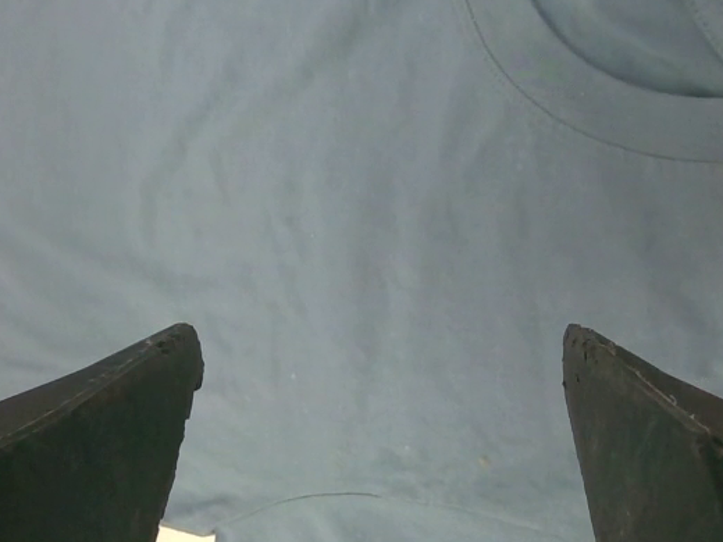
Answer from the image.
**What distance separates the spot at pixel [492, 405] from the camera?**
The spot at pixel [492, 405] sits about 241 mm away.

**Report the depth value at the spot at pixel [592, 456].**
The depth is 118 mm.

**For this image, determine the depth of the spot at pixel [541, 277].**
That's 225 mm.

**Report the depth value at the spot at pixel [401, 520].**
It's roughly 271 mm from the lens.

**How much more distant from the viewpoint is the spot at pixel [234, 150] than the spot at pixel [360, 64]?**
Estimated 41 mm.

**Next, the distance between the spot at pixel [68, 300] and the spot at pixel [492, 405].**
It comes to 274 mm.

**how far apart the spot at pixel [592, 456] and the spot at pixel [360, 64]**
Close to 192 mm.

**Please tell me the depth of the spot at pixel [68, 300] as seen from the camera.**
Looks like 379 mm.

